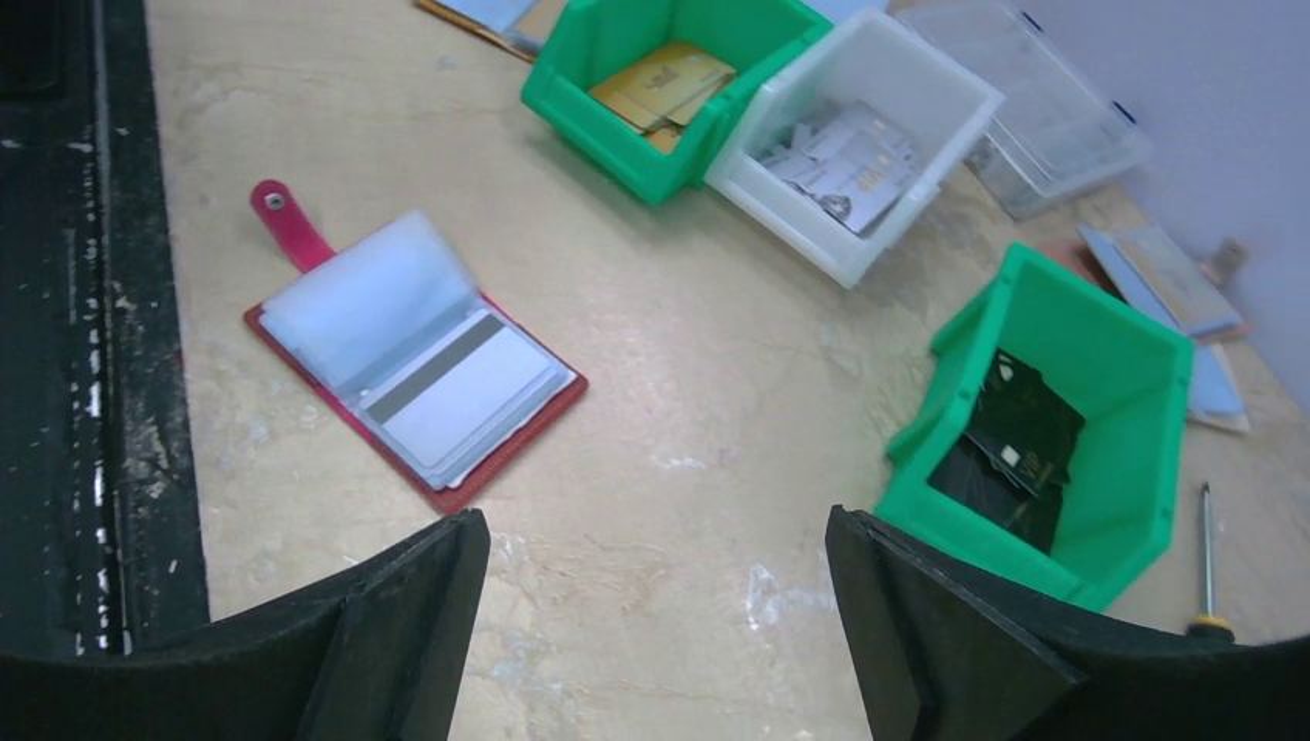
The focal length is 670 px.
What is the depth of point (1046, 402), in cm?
43.1
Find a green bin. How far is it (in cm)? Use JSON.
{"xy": [1111, 362], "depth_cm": 40.6}
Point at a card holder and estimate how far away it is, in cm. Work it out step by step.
Pixel: (411, 354)
Edges: (255, 189), (517, 451)
Size in pixels = √((517 − 255)² + (451 − 189)²) = 371 px
Actual size ≈ 19.9 cm
Distance = focal length × actual size / size in pixels = 670 × 19.9 / 371 = 35.9 cm
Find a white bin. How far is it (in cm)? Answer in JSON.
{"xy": [870, 62], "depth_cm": 49.2}
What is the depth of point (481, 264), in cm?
40.5
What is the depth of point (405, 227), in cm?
35.5
